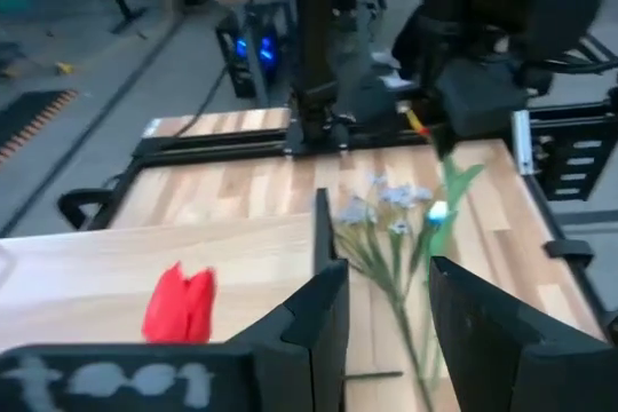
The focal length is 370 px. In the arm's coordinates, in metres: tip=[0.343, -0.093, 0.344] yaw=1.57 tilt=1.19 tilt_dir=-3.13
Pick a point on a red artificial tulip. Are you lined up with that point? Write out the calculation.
Red artificial tulip: at (176, 324)
Where the gripper would land if it went straight down: below the image
Offset right in the image ≈ -0.105 m
Offset up in the image ≈ 0.031 m
Image right, in the arm's axes = (cos(yaw), sin(yaw)) = (cos(1.57), sin(1.57)) = (0.001, 1.000)
Image up, in the arm's axes = (-sin(yaw), cos(yaw)) = (-1.000, 0.001)
Move = offset right * image right + offset up * image up = -0.105 * (0.001, 1.000) + 0.031 * (-1.000, 0.001) = (-0.031, -0.105) m
New position = tip + move = (0.343, -0.093) + (-0.031, -0.105) = (0.312, -0.198) m
Distance to move = sqrt((-0.031)^2 + (-0.105)^2) = 0.109 m
Lined up (within 0.02 m)? 0.109 >= 0.02, so no
